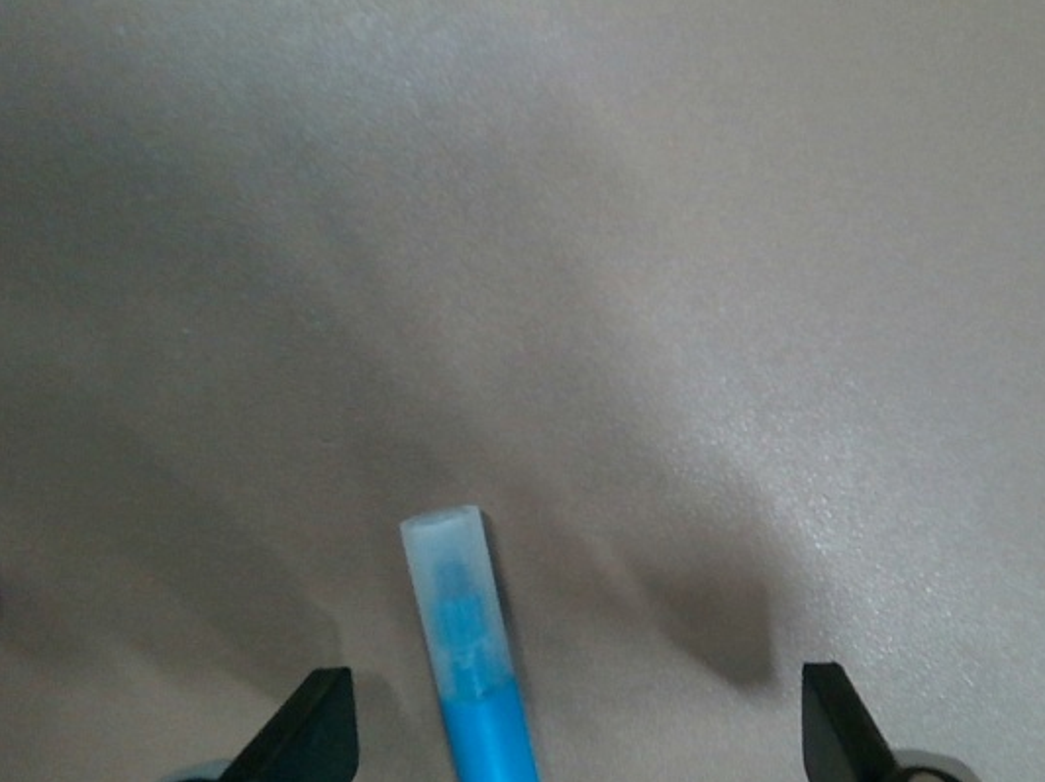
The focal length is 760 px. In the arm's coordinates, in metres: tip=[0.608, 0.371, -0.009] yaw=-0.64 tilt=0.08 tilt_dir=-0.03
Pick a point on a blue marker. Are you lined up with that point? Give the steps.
Blue marker: pixel (483, 724)
Going straight down, the gripper lands at: (580, 678)
Offset right in the image ≈ -0.019 m
Offset up in the image ≈ 0.000 m
Image right, in the arm's axes = (cos(yaw), sin(yaw)) = (cos(-0.64), sin(-0.64)) = (0.802, -0.597)
Image up, in the arm's axes = (-sin(yaw), cos(yaw)) = (0.597, 0.802)
Move = offset right × image right + offset up × image up = -0.019 × (0.802, -0.597) + 0.000 × (0.597, 0.802) = (-0.015, 0.011) m
New position = tip + move = (0.608, 0.371) + (-0.015, 0.011) = (0.593, 0.382) m
Distance to move = √((-0.015)² + 0.011²) = 0.019 m
Lined up (within 0.02 m)? 0.019 < 0.02, so yes
